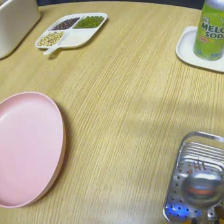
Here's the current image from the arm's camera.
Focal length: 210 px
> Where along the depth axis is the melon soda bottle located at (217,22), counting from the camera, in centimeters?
28.7
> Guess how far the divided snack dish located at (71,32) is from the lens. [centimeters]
49.7
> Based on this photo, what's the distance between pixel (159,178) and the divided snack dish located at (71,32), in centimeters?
43.9
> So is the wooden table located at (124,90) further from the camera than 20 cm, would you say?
Yes
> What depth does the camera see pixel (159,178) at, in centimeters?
27.1
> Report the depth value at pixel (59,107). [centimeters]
38.2
